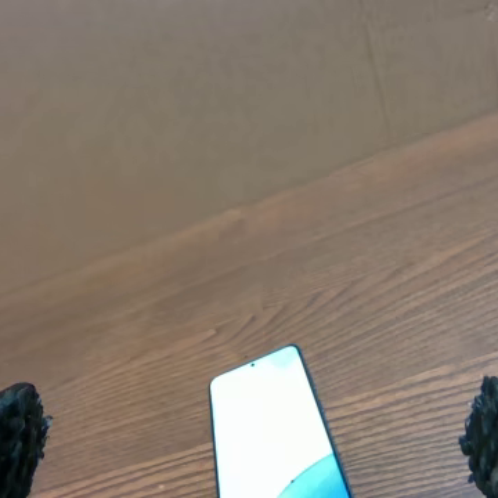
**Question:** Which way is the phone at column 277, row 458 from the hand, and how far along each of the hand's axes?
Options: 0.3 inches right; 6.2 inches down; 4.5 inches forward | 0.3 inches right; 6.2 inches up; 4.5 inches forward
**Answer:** 0.3 inches right; 6.2 inches down; 4.5 inches forward

